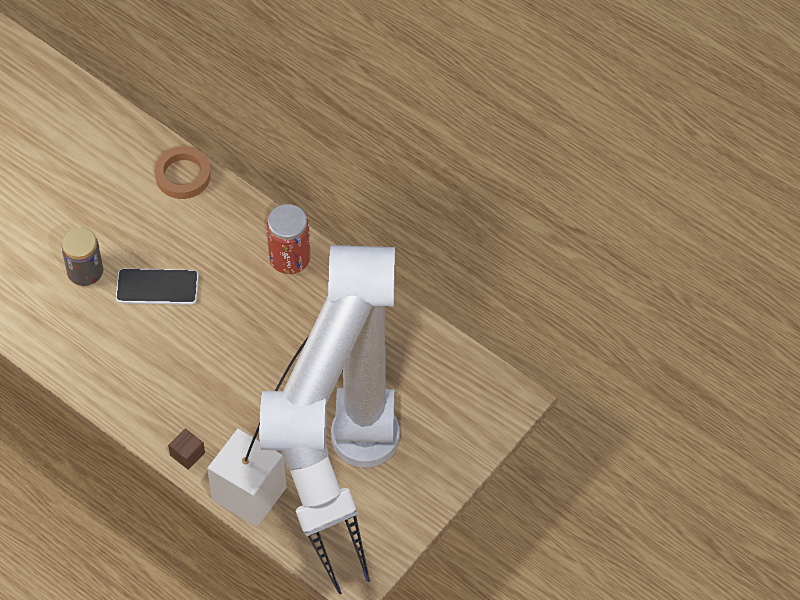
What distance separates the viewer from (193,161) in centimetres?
484.0

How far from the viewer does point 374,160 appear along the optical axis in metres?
5.726

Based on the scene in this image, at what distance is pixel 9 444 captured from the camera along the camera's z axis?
5338 millimetres

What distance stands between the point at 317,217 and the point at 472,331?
1.558ft

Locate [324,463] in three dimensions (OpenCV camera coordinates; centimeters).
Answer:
(-12.6, 27.2, 398.2)

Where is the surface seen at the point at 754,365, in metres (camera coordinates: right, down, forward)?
(0.808, 0.149, 5.450)

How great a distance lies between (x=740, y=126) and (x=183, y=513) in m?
1.660

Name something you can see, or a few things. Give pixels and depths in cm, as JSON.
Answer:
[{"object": "cube", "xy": [186, 449], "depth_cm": 446.4}, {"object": "phone", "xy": [157, 286], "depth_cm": 468.7}]

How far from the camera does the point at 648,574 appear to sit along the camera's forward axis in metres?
5.188

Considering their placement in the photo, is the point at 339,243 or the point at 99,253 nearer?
the point at 99,253

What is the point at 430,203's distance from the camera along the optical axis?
5665 millimetres

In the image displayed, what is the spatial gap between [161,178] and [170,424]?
544 millimetres

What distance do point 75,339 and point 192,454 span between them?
0.364 metres

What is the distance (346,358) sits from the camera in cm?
396.0

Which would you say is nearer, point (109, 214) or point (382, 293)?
point (382, 293)

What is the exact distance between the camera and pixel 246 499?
14.280ft

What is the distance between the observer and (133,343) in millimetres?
4631
